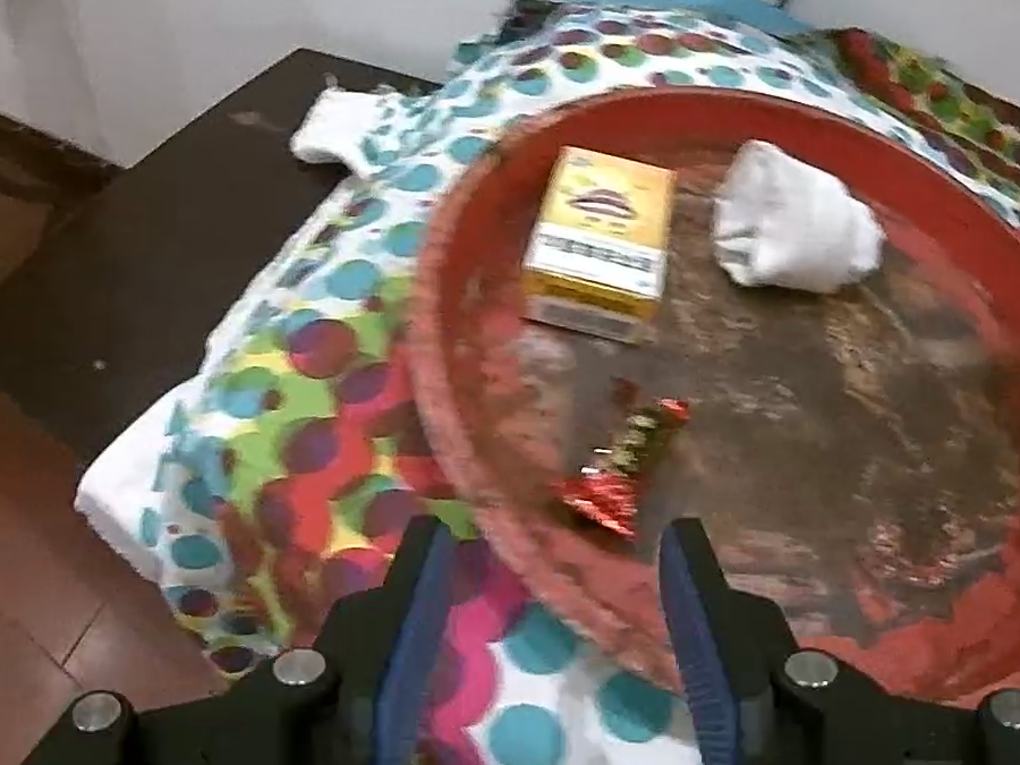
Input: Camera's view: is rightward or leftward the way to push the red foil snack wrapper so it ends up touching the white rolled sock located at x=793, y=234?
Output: rightward
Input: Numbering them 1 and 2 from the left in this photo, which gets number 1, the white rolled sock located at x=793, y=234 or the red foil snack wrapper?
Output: the red foil snack wrapper
